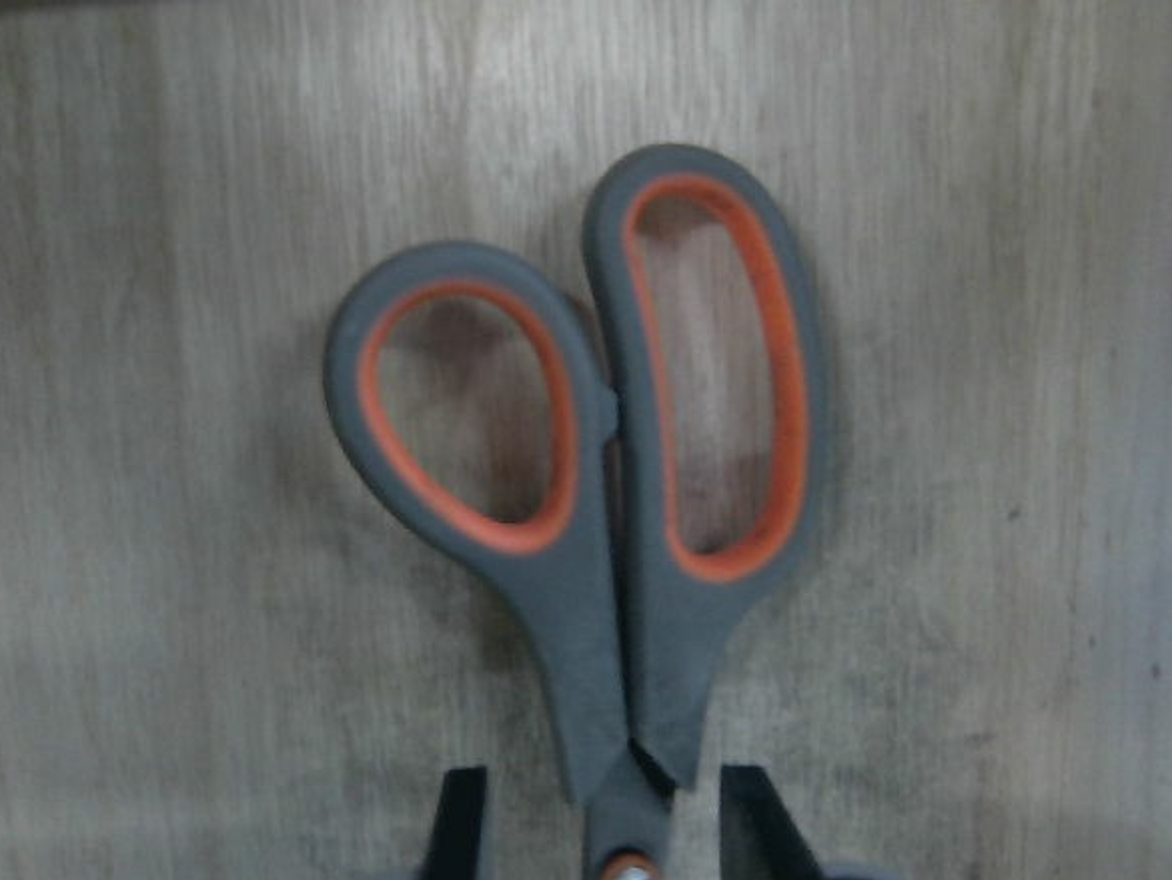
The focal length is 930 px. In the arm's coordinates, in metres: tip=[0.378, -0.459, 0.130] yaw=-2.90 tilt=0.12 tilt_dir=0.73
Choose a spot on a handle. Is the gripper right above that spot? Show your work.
Handle: pixel (688, 596)
Where the gripper would land: (604, 819)
Offset right in the picture: about 0.014 m
Offset up in the picture: about 0.040 m
Picture right, in the arm's axes = (cos(yaw), sin(yaw)) = (cos(-2.90), sin(-2.90)) = (-0.971, -0.239)
Picture up, in the arm's axes = (-sin(yaw), cos(yaw)) = (0.239, -0.971)
Move = offset right * picture right + offset up * picture up = 0.014 * (-0.971, -0.239) + 0.040 * (0.239, -0.971) = (-0.004, -0.042) m
Target = tip + move = (0.378, -0.459) + (-0.004, -0.042) = (0.374, -0.501) m
Distance to move = sqrt((-0.004)^2 + (-0.042)^2) = 0.042 m
Lined up (within 0.02 m)? 0.042 >= 0.02, so no
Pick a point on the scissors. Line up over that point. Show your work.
Scissors: pixel (632, 622)
Where the gripper would land: (604, 819)
Offset right in the picture: about 0.005 m
Offset up in the picture: about 0.036 m
Picture right, in the arm's axes = (cos(yaw), sin(yaw)) = (cos(-2.90), sin(-2.90)) = (-0.971, -0.239)
Picture up, in the arm's axes = (-sin(yaw), cos(yaw)) = (0.239, -0.971)
Move = offset right * picture right + offset up * picture up = 0.005 * (-0.971, -0.239) + 0.036 * (0.239, -0.971) = (0.004, -0.036) m
Target = tip + move = (0.378, -0.459) + (0.004, -0.036) = (0.382, -0.495) m
Distance to move = sqrt(0.004^2 + (-0.036)^2) = 0.036 m
Lined up before the move (within 0.02 m)? 0.036 >= 0.02, so no
